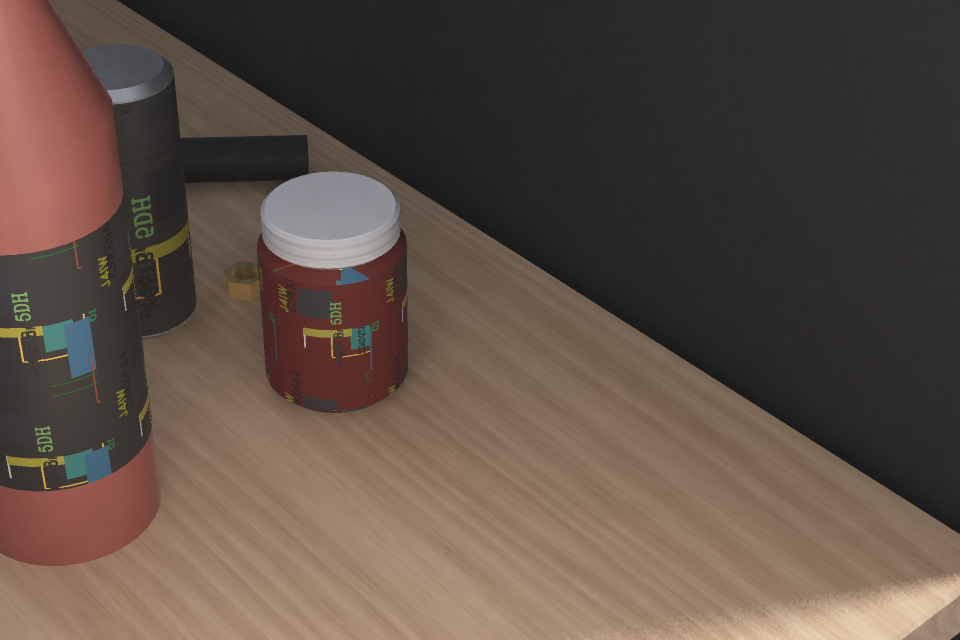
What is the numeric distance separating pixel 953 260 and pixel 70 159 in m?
0.343

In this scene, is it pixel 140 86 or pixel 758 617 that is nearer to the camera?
pixel 758 617

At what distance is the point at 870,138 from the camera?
2.239 ft

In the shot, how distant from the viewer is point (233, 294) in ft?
2.748

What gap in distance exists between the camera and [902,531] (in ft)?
2.324

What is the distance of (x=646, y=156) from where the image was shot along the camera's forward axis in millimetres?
792

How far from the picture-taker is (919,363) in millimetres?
708

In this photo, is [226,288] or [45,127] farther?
[226,288]

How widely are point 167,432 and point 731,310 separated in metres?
0.264

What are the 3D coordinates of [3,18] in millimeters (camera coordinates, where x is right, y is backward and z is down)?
(-160, -568, -101)

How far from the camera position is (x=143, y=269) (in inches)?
30.85

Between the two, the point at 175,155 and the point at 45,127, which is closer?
the point at 45,127

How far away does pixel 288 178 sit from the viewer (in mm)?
924

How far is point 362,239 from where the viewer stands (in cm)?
71.5

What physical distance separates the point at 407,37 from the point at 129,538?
337mm

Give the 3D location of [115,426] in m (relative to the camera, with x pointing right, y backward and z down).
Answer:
(-0.142, -0.660, 0.042)

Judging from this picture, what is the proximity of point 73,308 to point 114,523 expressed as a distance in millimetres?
108
